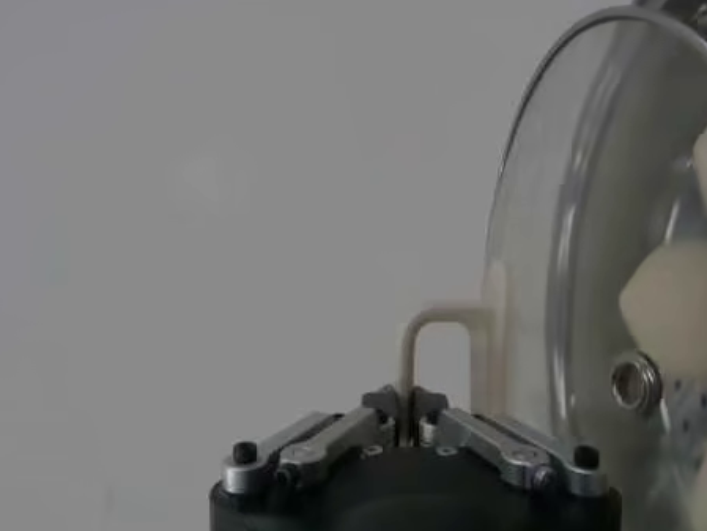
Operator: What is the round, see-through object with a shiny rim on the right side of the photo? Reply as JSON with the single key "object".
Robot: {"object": "clear lid"}
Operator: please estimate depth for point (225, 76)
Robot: Approx. 22.0 inches.
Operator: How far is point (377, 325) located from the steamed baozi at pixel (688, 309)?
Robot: Approx. 13.4 inches.
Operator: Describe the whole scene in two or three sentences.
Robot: A black and silver robotic gripper at the bottom of the view is at a cream-coloured, bent handle. The handle is next to a round transparent lid on the right, with pale, rounded objects visible through it. The rest of the background is a plain grey surface.
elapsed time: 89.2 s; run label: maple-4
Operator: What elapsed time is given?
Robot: 89.2 s
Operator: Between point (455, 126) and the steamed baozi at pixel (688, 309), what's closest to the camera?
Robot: The steamed baozi at pixel (688, 309).
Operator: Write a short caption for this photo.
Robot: Robot gripper at a clear lid's handle
